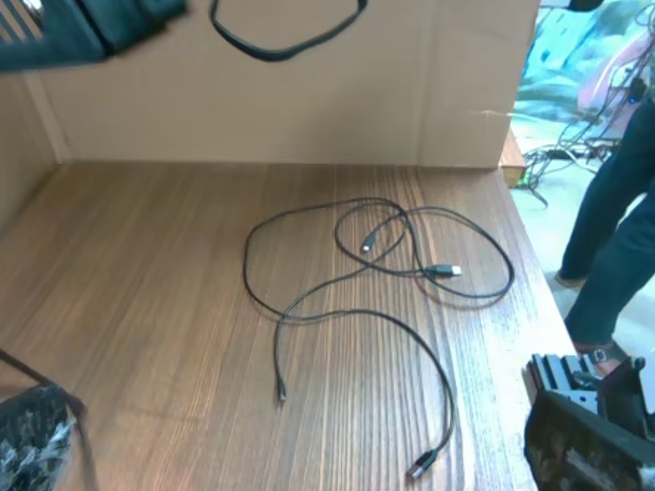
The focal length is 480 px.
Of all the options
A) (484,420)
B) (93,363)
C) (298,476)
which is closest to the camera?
(298,476)

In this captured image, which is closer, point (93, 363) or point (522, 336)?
point (93, 363)

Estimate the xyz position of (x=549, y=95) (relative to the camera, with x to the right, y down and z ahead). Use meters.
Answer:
(1.042, -0.709, 2.287)

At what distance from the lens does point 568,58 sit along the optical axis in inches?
85.52

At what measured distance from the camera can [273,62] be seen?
2.398 ft

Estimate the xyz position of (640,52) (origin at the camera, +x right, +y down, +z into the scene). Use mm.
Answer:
(1330, -822, 2074)

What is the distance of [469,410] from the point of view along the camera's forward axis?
510mm

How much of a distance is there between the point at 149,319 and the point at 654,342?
1.59m

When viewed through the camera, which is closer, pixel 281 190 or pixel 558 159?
pixel 281 190

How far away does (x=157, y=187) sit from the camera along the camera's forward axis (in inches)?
31.44

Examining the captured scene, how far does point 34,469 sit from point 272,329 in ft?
1.66

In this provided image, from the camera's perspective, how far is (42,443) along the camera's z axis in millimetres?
84

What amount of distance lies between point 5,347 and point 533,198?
2052 mm

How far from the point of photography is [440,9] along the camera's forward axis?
669 mm

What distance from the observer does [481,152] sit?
819 millimetres

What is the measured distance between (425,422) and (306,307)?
19.9 centimetres

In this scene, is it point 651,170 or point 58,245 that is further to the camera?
point 651,170

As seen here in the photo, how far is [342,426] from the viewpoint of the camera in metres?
0.49

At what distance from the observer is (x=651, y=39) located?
6.679 ft

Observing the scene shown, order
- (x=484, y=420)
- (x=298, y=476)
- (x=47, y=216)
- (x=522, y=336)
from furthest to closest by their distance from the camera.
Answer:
(x=47, y=216), (x=522, y=336), (x=484, y=420), (x=298, y=476)

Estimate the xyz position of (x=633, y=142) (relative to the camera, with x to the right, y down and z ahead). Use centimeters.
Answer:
(78.8, -26.7, 126.2)

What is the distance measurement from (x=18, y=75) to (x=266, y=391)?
25.91 inches

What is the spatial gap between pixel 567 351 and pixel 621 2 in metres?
2.04
